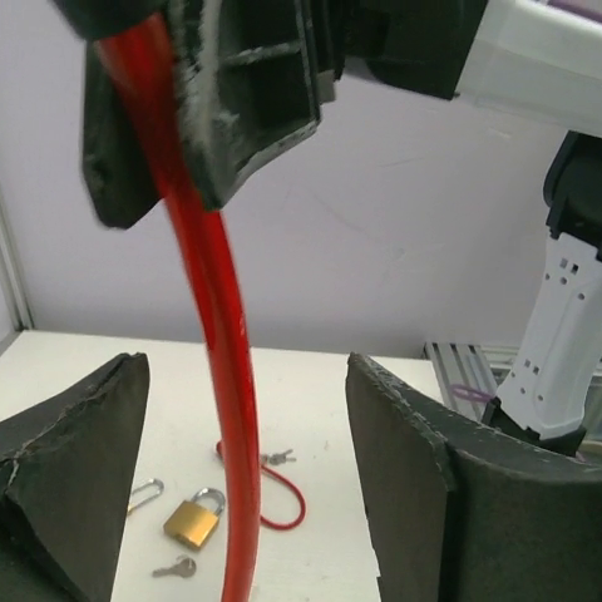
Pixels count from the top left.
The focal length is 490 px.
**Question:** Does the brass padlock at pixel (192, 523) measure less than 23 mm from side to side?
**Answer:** no

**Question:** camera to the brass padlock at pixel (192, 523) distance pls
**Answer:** It's 52.8 cm away.

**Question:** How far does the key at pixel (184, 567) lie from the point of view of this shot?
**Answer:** Estimated at 50.0 cm.

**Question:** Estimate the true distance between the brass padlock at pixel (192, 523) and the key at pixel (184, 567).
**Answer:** Looks like 4.4 cm.

